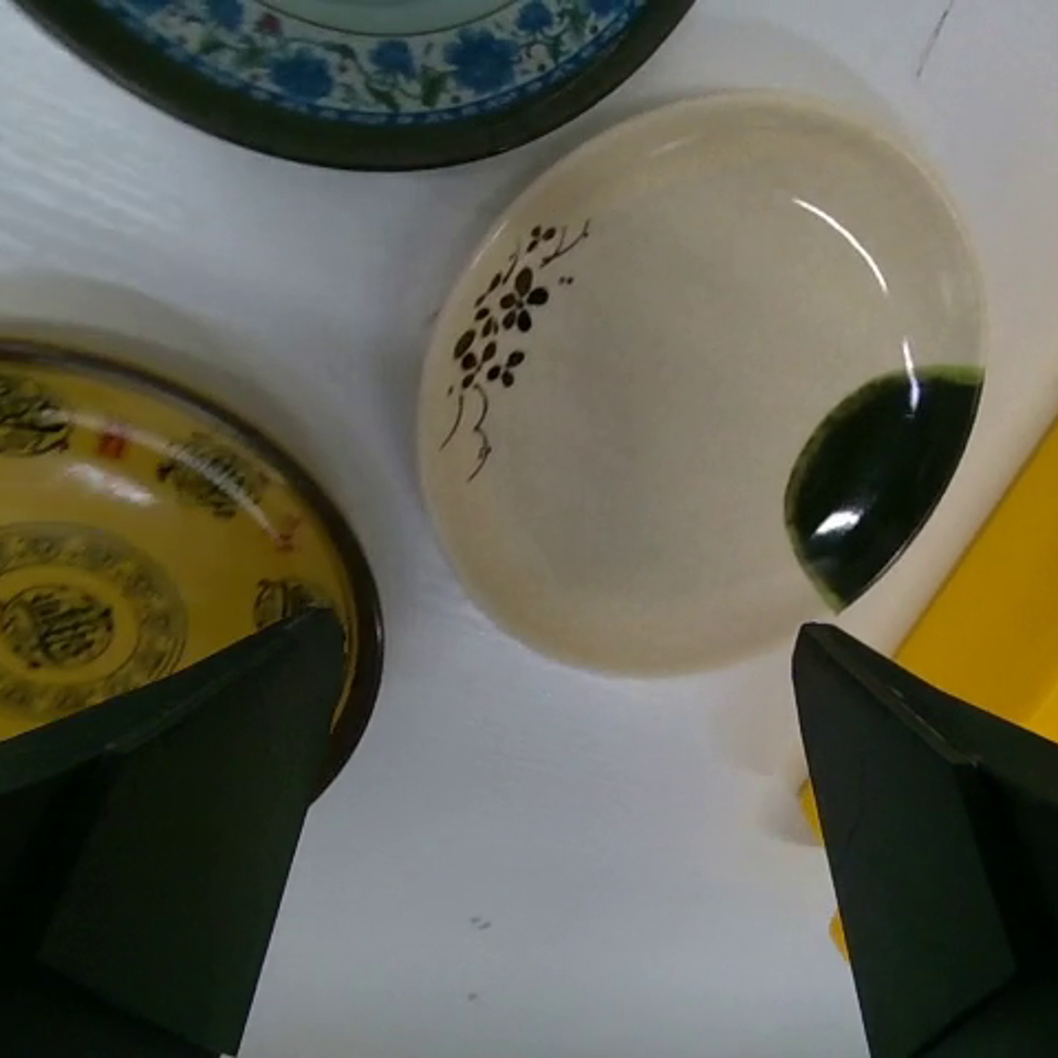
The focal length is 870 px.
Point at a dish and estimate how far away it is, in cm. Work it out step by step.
Position in the image: (702, 375)
Edges: (436, 523), (963, 242)
Size in the image = √((963 - 436)² + (523 - 242)²) = 597 px
True size ≈ 14.5 cm
Distance from the camera = focal length · true size / size in the image = 870 · 14.5 / 597 = 21.1 cm
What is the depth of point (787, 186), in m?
0.206
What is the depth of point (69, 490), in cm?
18.7
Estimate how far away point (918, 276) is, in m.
0.226
